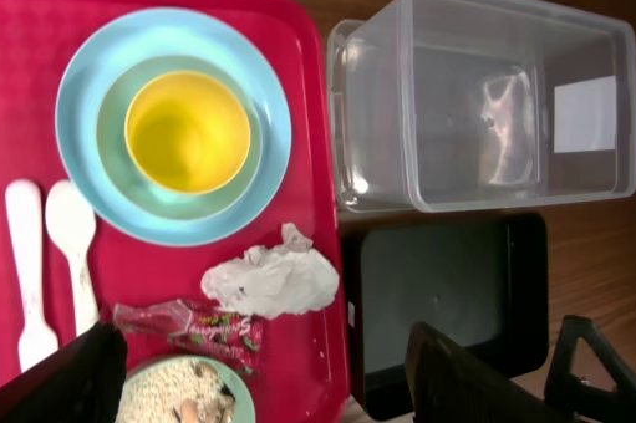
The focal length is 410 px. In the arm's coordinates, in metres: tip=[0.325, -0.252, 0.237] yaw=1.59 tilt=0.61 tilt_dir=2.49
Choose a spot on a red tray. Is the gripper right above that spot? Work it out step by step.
Red tray: pixel (5, 24)
Where the gripper would land: (142, 244)
Gap right in the image ≈ -0.098 m
Gap up in the image ≈ 0.162 m
Image right, in the arm's axes = (cos(yaw), sin(yaw)) = (cos(1.59), sin(1.59)) = (-0.019, 1.000)
Image up, in the arm's axes = (-sin(yaw), cos(yaw)) = (-1.000, -0.019)
Move = gap right * image right + gap up * image up = -0.098 * (-0.019, 1.000) + 0.162 * (-1.000, -0.019) = (-0.160, -0.101) m
Target = tip + move = (0.325, -0.252) + (-0.160, -0.101) = (0.165, -0.353) m
Length of the move = sqrt((-0.160)^2 + (-0.101)^2) = 0.189 m
Lined up (within 0.02 m)? 0.189 >= 0.02, so no
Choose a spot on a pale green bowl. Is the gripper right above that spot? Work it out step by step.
Pale green bowl: pixel (173, 205)
Where the gripper would land: (142, 244)
Gap right in the image ≈ 0.023 m
Gap up in the image ≈ 0.032 m
Image right, in the arm's axes = (cos(yaw), sin(yaw)) = (cos(1.59), sin(1.59)) = (-0.019, 1.000)
Image up, in the arm's axes = (-sin(yaw), cos(yaw)) = (-1.000, -0.019)
Move = gap right * image right + gap up * image up = 0.023 * (-0.019, 1.000) + 0.032 * (-1.000, -0.019) = (-0.032, 0.022) m
Target = tip + move = (0.325, -0.252) + (-0.032, 0.022) = (0.293, -0.230) m
Length of the move = sqrt((-0.032)^2 + 0.022^2) = 0.039 m
Lined up (within 0.02 m)? 0.039 >= 0.02, so no
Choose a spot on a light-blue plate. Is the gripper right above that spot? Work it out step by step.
Light-blue plate: pixel (159, 31)
Where the gripper would land: (142, 244)
Gap right in the image ≈ 0.009 m
Gap up in the image ≈ 0.168 m
Image right, in the arm's axes = (cos(yaw), sin(yaw)) = (cos(1.59), sin(1.59)) = (-0.019, 1.000)
Image up, in the arm's axes = (-sin(yaw), cos(yaw)) = (-1.000, -0.019)
Move = gap right * image right + gap up * image up = 0.009 * (-0.019, 1.000) + 0.168 * (-1.000, -0.019) = (-0.168, 0.006) m
Target = tip + move = (0.325, -0.252) + (-0.168, 0.006) = (0.157, -0.246) m
Length of the move = sqrt((-0.168)^2 + 0.006^2) = 0.168 m
Lined up (within 0.02 m)? 0.168 >= 0.02, so no
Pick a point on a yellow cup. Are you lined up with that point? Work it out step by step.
Yellow cup: pixel (187, 125)
Where the gripper would land: (142, 244)
Gap right in the image ≈ 0.032 m
Gap up in the image ≈ 0.096 m
Image right, in the arm's axes = (cos(yaw), sin(yaw)) = (cos(1.59), sin(1.59)) = (-0.019, 1.000)
Image up, in the arm's axes = (-sin(yaw), cos(yaw)) = (-1.000, -0.019)
Move = gap right * image right + gap up * image up = 0.032 * (-0.019, 1.000) + 0.096 * (-1.000, -0.019) = (-0.097, 0.030) m
Target = tip + move = (0.325, -0.252) + (-0.097, 0.030) = (0.228, -0.222) m
Length of the move = sqrt((-0.097)^2 + 0.030^2) = 0.102 m
Lined up (within 0.02 m)? 0.102 >= 0.02, so no
